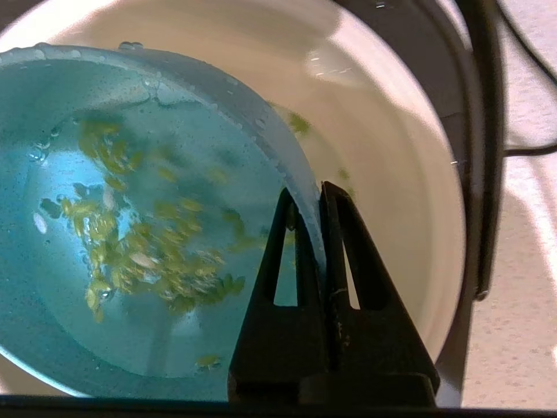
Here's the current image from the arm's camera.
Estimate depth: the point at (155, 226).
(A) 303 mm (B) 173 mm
B
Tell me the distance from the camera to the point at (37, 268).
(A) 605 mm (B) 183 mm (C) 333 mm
B
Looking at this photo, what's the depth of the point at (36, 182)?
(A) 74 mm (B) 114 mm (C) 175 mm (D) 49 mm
C
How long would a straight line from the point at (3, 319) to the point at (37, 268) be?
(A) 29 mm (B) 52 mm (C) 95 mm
A
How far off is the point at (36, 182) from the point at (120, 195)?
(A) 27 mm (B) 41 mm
B
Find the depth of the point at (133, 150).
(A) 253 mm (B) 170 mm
B
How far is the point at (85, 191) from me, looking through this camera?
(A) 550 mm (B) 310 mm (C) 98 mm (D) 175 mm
D
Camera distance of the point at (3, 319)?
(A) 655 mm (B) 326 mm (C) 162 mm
C
